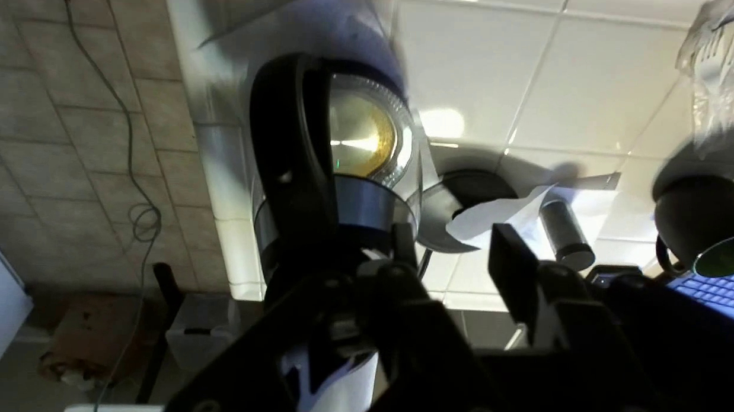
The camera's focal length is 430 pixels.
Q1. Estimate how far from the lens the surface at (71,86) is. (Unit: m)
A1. 1.505

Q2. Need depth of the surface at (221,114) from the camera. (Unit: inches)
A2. 18.6

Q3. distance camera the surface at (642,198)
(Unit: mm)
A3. 581

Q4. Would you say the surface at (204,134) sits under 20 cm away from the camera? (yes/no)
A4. no

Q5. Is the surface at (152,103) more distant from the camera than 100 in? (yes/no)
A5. no

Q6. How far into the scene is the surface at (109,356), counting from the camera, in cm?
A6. 215.4

